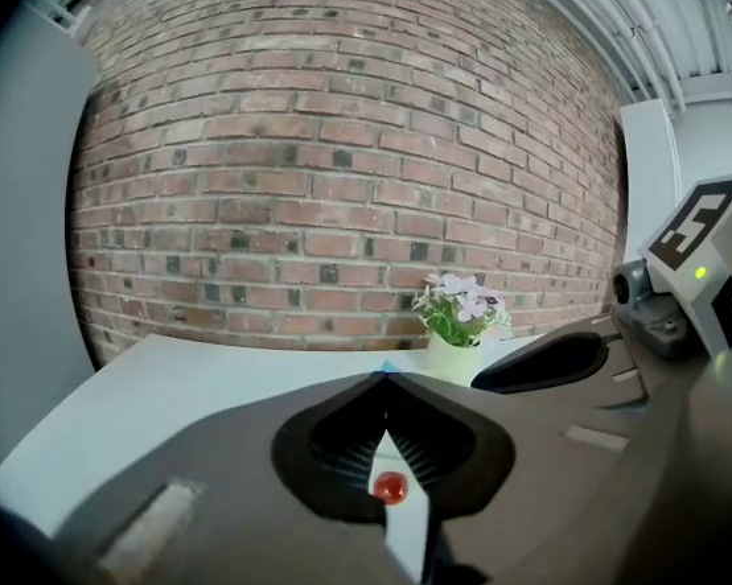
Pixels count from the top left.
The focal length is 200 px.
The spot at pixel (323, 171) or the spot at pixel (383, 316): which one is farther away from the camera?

The spot at pixel (383, 316)

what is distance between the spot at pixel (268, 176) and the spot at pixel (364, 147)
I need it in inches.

7.6 inches

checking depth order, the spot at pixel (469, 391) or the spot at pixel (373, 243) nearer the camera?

The spot at pixel (469, 391)

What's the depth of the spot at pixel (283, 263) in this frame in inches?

14.9 inches

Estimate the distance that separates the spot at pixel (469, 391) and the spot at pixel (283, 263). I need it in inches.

15.0 inches

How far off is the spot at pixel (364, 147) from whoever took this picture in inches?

13.1 inches

